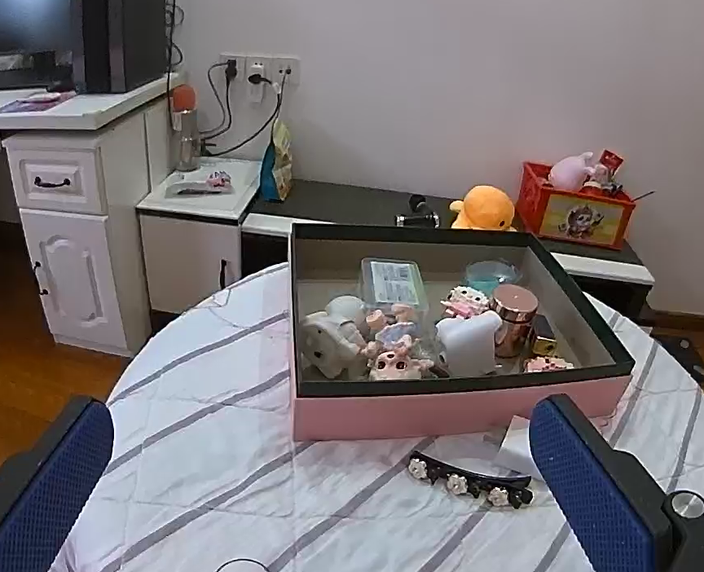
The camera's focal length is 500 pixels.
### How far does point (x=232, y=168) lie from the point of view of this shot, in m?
Its depth is about 1.479 m.

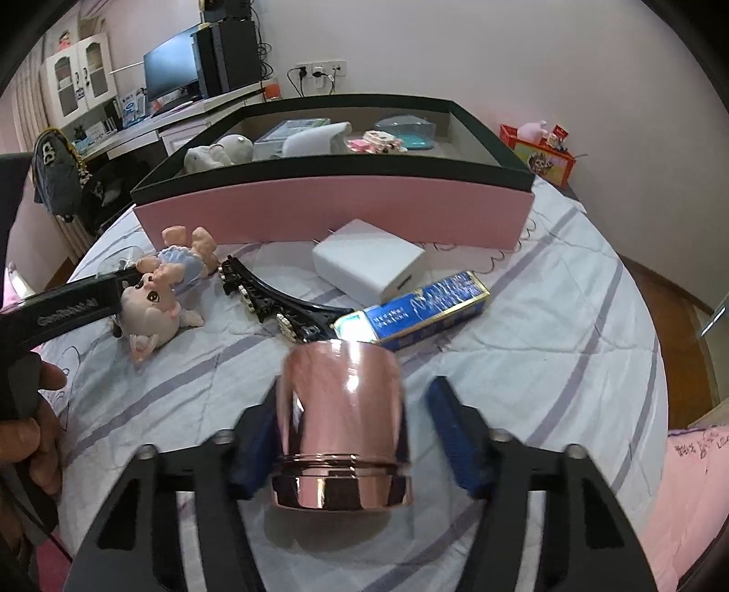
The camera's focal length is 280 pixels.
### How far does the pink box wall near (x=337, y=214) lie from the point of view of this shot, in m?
Its depth is about 0.162 m.

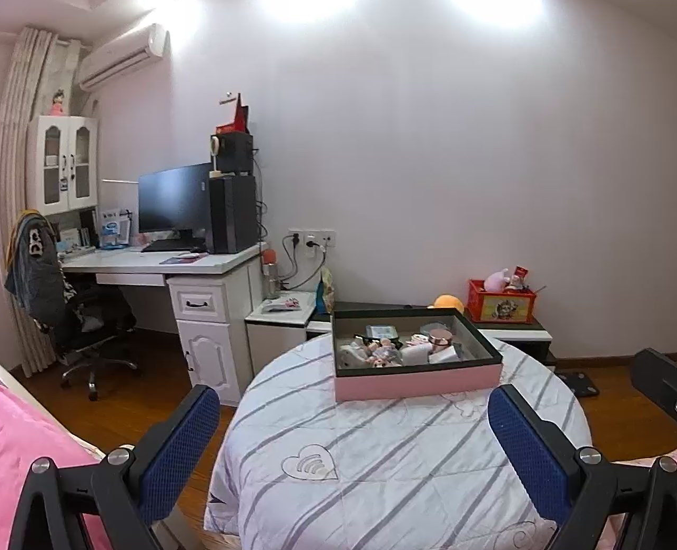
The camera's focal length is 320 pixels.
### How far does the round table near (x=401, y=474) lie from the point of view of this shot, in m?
Its depth is about 0.325 m.

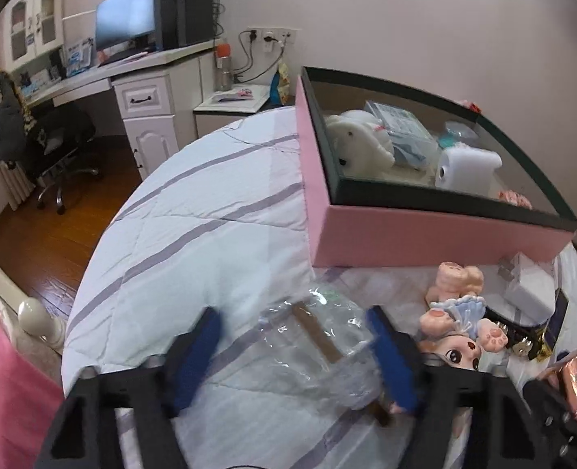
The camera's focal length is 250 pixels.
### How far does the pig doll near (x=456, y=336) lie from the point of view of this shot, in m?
Its depth is about 0.081 m.

